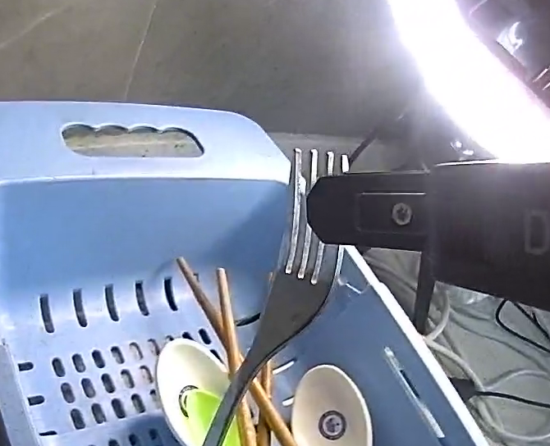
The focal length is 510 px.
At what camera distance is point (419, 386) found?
220mm

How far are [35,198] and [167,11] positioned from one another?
0.203 m

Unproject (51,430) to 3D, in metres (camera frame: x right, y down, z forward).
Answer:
(-0.098, 0.085, 0.189)

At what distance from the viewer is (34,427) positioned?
4.93 inches

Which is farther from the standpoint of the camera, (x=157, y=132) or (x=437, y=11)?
(x=157, y=132)

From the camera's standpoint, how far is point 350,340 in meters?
0.248

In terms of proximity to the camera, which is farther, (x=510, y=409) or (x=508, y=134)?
(x=510, y=409)

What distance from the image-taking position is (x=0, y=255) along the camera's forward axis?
21.0cm

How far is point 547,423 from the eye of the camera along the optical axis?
0.418m

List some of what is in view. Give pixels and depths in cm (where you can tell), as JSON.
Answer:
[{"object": "blue basket", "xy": [24, 268], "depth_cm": 22.7}, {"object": "dark metal fork", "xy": [286, 309]}, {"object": "chopsticks", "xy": [233, 334]}]

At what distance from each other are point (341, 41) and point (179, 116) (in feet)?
0.791

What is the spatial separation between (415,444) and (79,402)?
0.162m

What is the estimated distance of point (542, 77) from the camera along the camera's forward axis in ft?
0.736

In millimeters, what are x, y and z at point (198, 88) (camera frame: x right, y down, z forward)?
(-64, -118, 419)

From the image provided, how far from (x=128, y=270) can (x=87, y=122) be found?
0.278 ft

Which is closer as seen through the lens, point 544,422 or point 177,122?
point 177,122

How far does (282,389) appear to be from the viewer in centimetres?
24.7

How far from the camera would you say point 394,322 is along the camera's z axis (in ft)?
0.760
